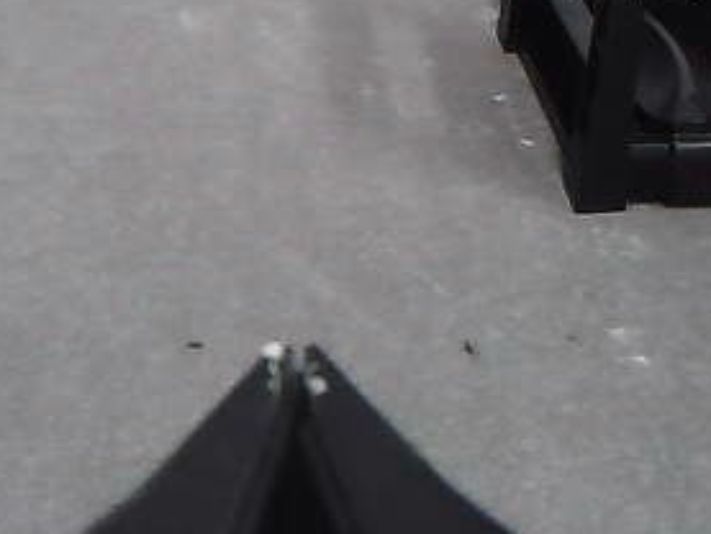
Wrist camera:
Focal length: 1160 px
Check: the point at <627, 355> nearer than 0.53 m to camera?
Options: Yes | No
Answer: Yes
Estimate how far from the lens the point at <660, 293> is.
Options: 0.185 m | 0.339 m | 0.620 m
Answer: 0.339 m
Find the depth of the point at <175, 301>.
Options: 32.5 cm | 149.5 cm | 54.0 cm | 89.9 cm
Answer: 32.5 cm
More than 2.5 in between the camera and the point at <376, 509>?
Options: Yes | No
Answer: Yes
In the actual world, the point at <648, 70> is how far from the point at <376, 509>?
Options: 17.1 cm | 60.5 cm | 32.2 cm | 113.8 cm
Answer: 32.2 cm
